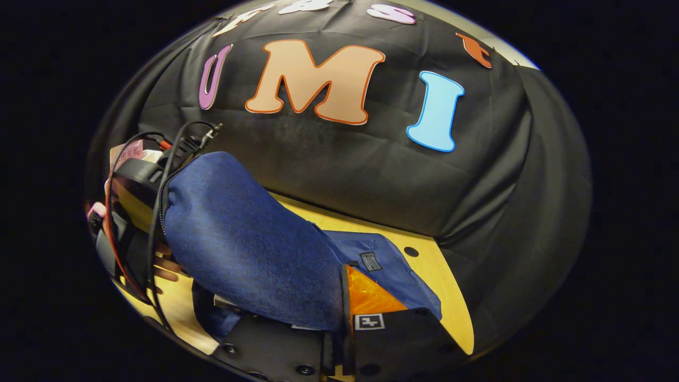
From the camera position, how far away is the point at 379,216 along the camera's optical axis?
56.3cm

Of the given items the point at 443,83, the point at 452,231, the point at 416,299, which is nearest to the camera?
the point at 416,299

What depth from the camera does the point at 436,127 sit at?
397mm

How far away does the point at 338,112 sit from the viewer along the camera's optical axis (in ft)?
1.347

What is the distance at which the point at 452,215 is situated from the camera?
0.522m

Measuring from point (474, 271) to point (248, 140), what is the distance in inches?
44.73

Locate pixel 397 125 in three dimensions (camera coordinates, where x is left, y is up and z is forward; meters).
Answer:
(-0.158, 0.221, 0.413)

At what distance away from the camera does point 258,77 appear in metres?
0.345

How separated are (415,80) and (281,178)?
541mm

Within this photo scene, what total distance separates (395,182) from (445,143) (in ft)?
0.702

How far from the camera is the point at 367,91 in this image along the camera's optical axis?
1.222 ft

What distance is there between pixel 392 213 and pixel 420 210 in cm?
10.0

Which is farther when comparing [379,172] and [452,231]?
[452,231]

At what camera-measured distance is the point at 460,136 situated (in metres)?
0.397

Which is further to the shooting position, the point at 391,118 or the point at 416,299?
the point at 391,118

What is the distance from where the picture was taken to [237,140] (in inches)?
18.57

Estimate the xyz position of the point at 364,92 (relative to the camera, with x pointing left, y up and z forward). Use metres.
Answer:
(-0.066, 0.316, 0.373)
